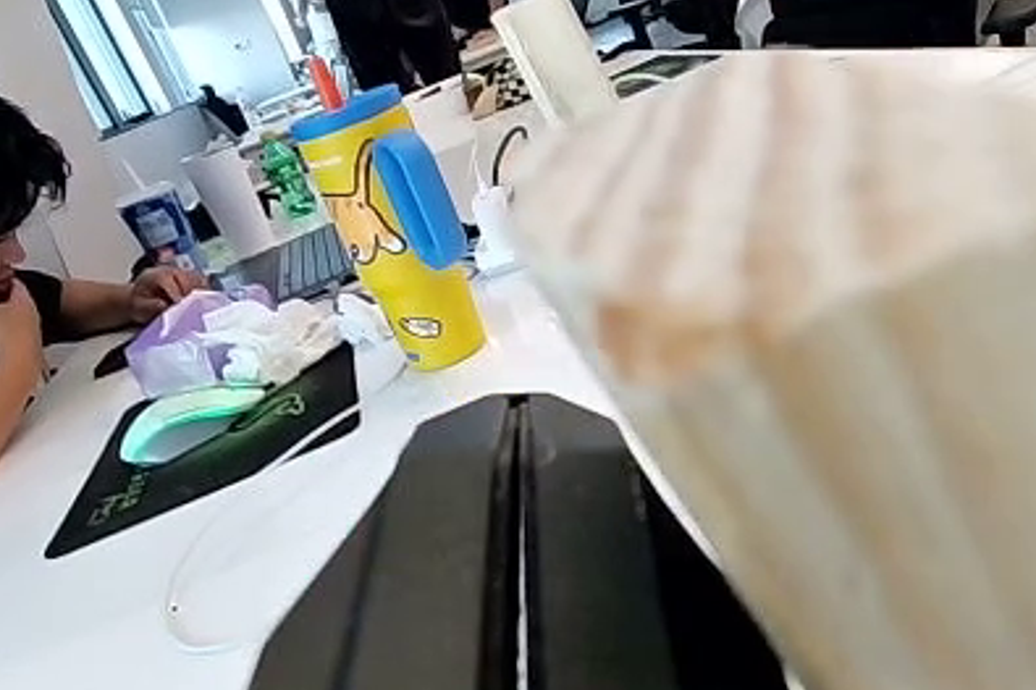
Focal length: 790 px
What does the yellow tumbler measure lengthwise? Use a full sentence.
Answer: The true length of the yellow tumbler, not its pixel size, is 7.9 inches.
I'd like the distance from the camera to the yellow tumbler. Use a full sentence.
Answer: Relative to the camera, the yellow tumbler sits at a depth of 21.5 inches.
